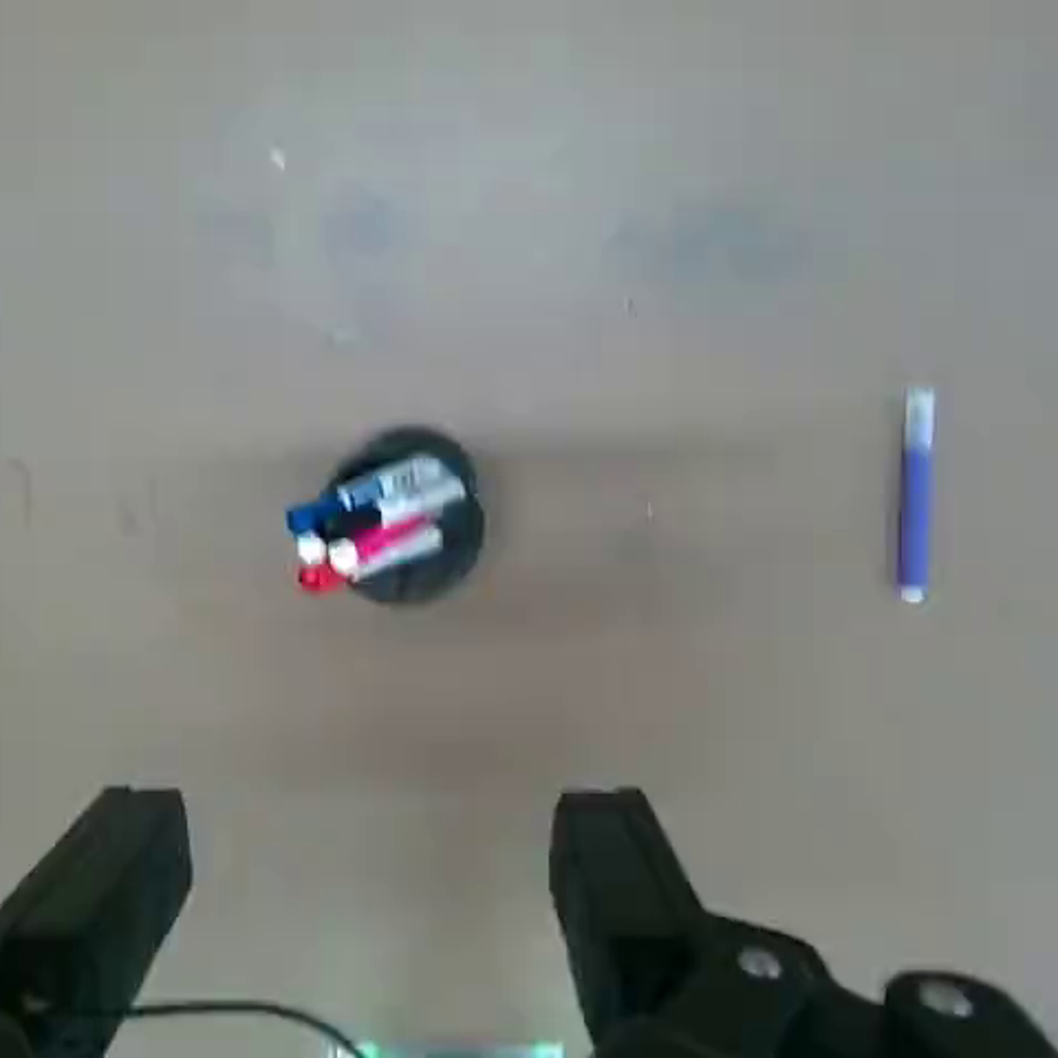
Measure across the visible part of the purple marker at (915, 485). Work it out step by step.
True size: about 13.9 cm
Endpoints: (910, 602), (921, 387)
Size in pixels = sqrt((921 - 910)^2 + (602 - 387)^2) = 215 px
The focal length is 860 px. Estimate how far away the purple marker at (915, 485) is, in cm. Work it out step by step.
Distance = focal length * true size / size in pixels = 860 * 13.9 / 215 = 55.6 cm
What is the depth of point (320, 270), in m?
0.520
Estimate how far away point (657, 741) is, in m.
0.590
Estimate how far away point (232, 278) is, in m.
0.523
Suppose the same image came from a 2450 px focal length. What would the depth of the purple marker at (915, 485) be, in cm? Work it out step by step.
Distance = focal length * true size / size in pixels = 2450 * 13.9 / 215 = 158.4 cm
